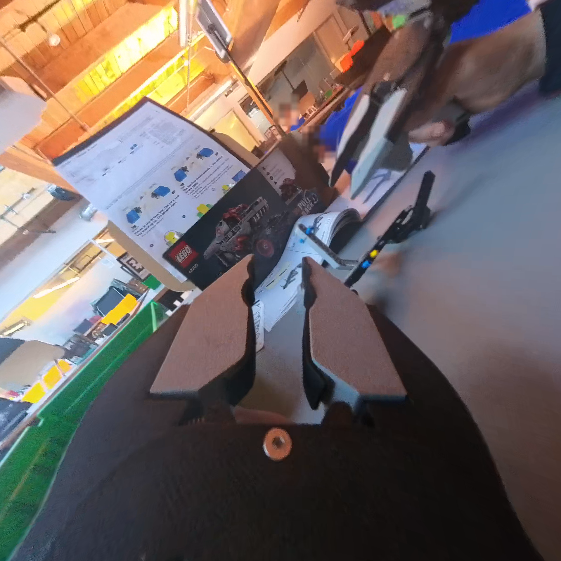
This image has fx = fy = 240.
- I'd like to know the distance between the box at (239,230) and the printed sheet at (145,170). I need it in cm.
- 31.5cm
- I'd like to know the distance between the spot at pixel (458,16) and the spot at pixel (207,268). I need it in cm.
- 37.3cm
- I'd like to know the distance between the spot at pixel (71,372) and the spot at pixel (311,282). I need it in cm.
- 217.6cm
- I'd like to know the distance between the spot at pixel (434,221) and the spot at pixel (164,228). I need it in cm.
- 46.4cm
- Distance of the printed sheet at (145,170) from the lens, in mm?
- 515mm
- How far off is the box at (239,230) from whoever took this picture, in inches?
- 14.7in
